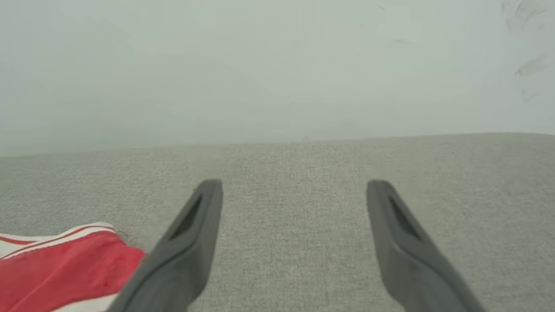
the pale wall at (291,16) range from camera	542 millimetres
the point at (353,48) range from camera	556 millimetres
the point at (428,66) range from camera	558 millimetres
the point at (171,308) range from camera	73 millimetres
the point at (198,265) range from camera	84 millimetres
the point at (29,179) range from camera	386 millimetres
